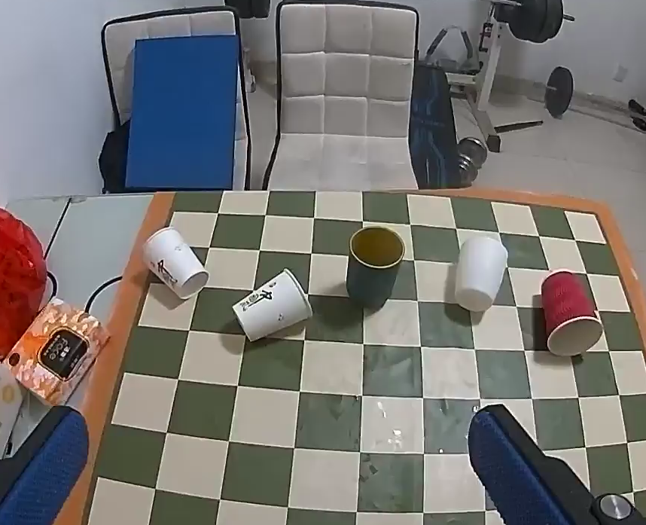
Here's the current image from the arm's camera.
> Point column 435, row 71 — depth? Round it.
roughly 215 cm
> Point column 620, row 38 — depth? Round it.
roughly 217 cm
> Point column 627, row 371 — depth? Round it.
roughly 61 cm
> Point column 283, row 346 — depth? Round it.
roughly 63 cm
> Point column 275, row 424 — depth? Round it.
roughly 56 cm
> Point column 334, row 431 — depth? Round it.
roughly 56 cm
